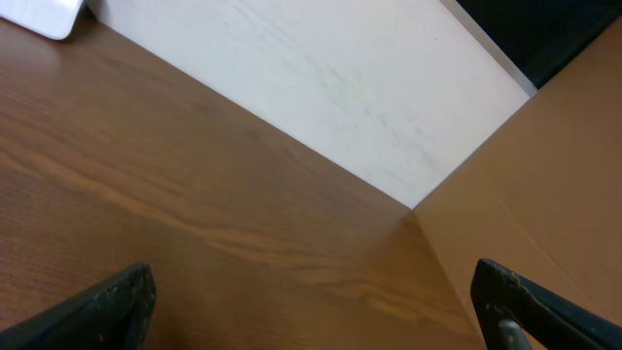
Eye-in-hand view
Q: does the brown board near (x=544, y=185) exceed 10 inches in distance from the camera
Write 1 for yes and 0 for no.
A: 1
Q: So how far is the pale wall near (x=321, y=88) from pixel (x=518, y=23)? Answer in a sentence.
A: The vector from the pale wall near (x=321, y=88) to pixel (x=518, y=23) has a length of 14 inches.
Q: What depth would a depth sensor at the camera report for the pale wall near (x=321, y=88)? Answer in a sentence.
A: The depth of the pale wall near (x=321, y=88) is 23 inches.
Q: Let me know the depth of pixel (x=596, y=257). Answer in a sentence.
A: From the lens, pixel (x=596, y=257) is about 17 inches away.
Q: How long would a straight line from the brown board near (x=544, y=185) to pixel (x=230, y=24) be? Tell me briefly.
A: Straight-line distance, the brown board near (x=544, y=185) to pixel (x=230, y=24): 23 inches.
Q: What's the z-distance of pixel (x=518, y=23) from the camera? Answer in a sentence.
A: The camera depth at pixel (x=518, y=23) is 22 inches.
